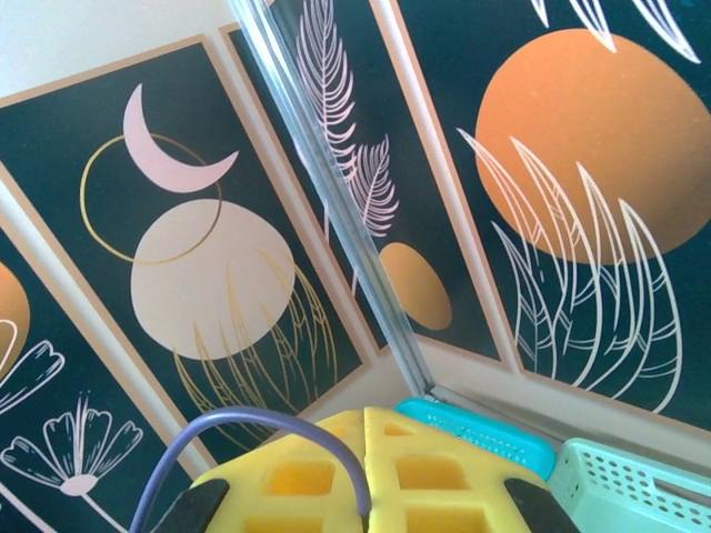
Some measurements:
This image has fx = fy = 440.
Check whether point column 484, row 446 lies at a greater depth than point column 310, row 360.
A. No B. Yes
A
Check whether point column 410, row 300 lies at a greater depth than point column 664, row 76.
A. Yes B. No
A
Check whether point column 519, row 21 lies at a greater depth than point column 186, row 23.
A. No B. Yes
A
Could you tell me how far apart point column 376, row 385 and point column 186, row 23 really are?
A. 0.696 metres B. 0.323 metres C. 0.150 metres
A
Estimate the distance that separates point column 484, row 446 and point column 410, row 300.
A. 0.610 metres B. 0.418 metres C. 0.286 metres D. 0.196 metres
C
